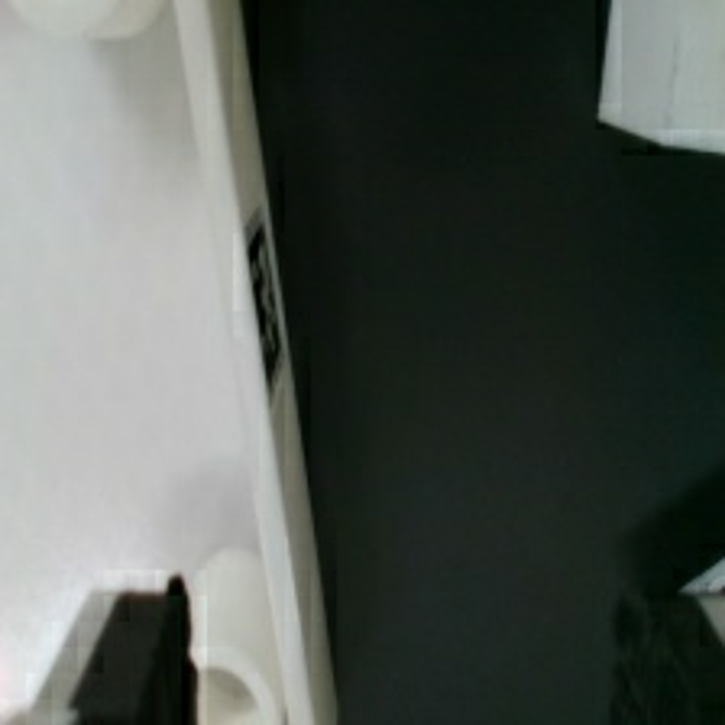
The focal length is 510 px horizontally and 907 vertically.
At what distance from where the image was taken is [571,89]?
13.4 cm

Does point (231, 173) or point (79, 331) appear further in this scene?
point (79, 331)

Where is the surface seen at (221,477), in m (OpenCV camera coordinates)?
(-0.043, 0.020, 0.149)

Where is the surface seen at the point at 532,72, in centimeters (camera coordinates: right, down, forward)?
(4.3, -4.1, 13.3)

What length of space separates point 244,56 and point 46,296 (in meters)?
0.065

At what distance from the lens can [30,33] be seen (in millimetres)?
126

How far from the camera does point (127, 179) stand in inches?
5.24

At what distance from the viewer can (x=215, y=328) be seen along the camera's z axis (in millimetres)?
141

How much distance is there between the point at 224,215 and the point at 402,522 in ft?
0.256

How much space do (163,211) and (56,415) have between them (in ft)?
0.152

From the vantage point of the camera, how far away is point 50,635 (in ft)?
0.515

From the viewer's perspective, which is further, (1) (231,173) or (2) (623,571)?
(2) (623,571)

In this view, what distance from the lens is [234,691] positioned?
0.149 meters

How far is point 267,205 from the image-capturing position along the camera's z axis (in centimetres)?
13.5

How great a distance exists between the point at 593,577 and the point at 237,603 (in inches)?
4.28

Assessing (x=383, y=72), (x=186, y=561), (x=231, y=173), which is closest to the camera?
(x=231, y=173)

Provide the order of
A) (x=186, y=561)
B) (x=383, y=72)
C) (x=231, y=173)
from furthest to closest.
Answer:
1. (x=186, y=561)
2. (x=383, y=72)
3. (x=231, y=173)

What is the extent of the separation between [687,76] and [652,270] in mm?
44

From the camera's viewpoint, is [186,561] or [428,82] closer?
[428,82]

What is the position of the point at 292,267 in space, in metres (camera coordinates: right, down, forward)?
(-0.021, -0.014, 0.140)

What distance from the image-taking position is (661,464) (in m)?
0.155

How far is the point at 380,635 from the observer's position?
163mm

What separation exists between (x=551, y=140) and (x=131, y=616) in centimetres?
11.7
